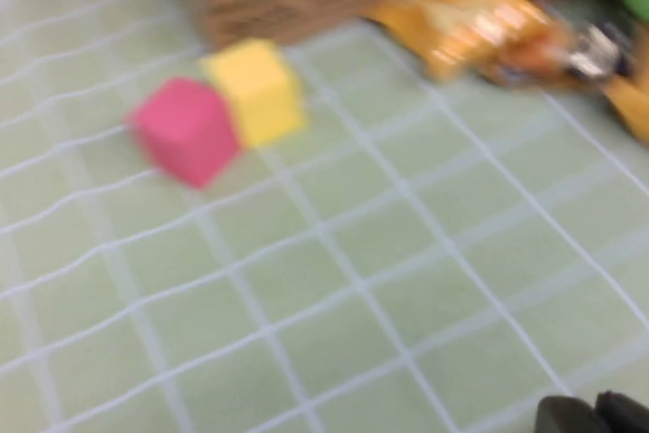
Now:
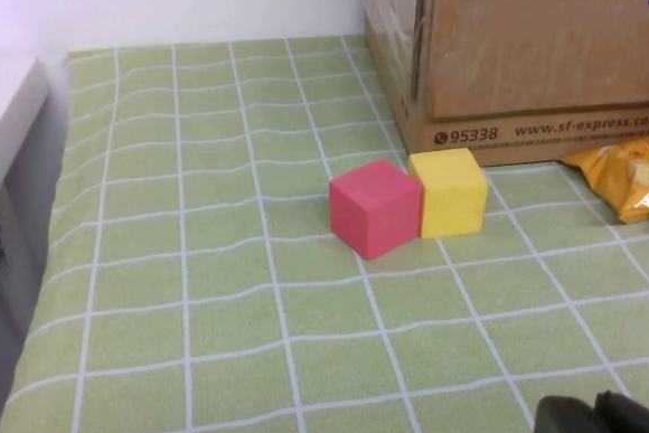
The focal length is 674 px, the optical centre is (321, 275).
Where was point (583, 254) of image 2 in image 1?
[408, 126]
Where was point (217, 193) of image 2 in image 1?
[16, 148]
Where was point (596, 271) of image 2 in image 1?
[423, 142]
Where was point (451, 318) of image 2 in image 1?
[295, 233]
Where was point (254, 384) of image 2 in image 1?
[114, 362]
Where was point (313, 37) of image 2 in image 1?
out of view
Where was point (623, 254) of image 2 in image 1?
[445, 116]
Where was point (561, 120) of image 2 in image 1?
out of view
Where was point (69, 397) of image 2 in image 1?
out of view
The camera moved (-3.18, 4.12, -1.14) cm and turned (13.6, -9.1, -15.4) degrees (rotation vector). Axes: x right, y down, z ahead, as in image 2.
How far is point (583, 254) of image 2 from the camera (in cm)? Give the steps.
In image 1: (408, 126)
Lens distortion: small
With the camera's turn undone = (408, 126) rotated by (-13.6, 9.1, 15.4) degrees = (532, 328)
Parallax in y = 328 - 254 = 74 px
Pixels from centre = 328 - 275 = 53 px
Depth = (focal length * move down - pixels from centre * move ahead) / parallax = (674 * 4.12 - 53 * (-1.14)) / 74 = (2776.88 - (-60.42)) / 74 = 2837.3 / 74 = 38.3 cm
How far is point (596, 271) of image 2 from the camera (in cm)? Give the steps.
In image 1: (423, 142)
Lens distortion: small
With the camera's turn undone = (423, 142) rotated by (-13.6, 9.1, 15.4) degrees = (545, 347)
Parallax in y = 347 - 271 = 76 px
Pixels from centre = 347 - 275 = 72 px
Depth = (focal length * move down - pixels from centre * move ahead) / parallax = (674 * 4.12 - 72 * (-1.14)) / 76 = (2776.88 - (-82.08)) / 76 = 2858.96 / 76 = 37.6 cm
